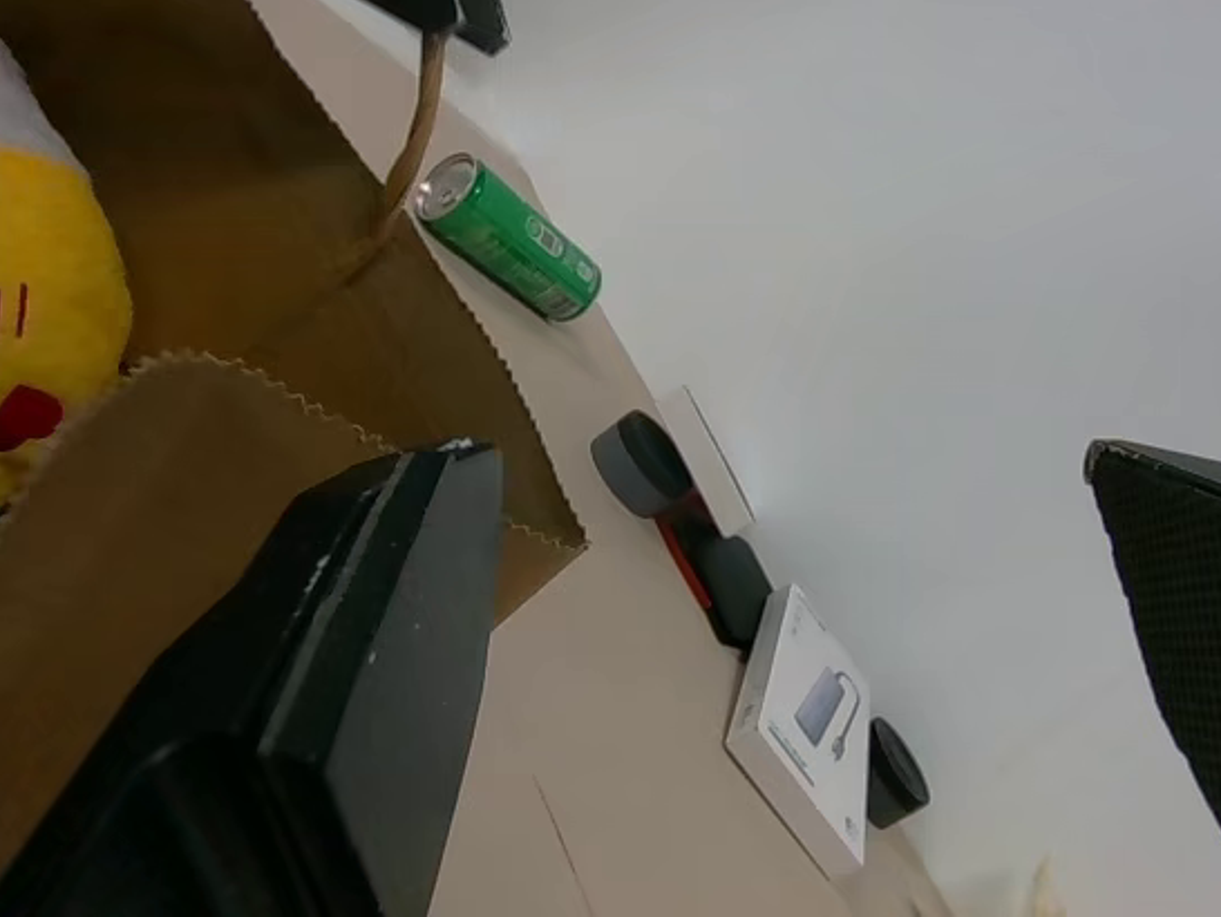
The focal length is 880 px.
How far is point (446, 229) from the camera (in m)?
0.58
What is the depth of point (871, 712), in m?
0.69
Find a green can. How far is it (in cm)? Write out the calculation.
Pixel: (468, 206)
Opposite edges: (482, 271), (533, 209)
Size in pixels = √((533 − 482)² + (271 − 209)²) = 80 px
Physical size ≈ 5.6 cm
Depth = focal length × physical size / size in pixels = 880 × 5.6 / 80 = 61.6 cm
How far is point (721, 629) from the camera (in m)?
0.59
